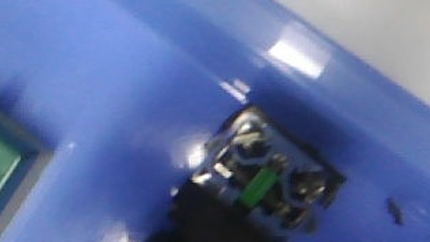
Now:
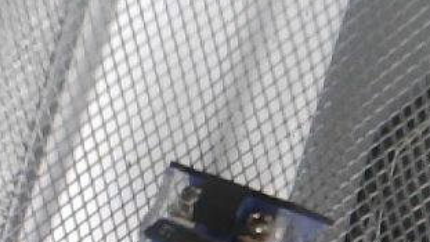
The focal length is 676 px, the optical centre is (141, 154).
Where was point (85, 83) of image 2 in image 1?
out of view
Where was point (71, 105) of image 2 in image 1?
out of view
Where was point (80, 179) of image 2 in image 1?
out of view
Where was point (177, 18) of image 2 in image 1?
out of view
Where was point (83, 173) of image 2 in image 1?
out of view
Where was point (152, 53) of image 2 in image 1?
out of view
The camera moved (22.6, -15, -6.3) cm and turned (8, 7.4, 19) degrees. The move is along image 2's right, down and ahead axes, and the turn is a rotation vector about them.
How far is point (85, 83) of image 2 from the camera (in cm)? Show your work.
In image 1: out of view, so can't triangulate
Depth ~ 26.3 cm
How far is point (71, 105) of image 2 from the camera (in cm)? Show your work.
In image 1: out of view, so can't triangulate
Depth ~ 26.3 cm
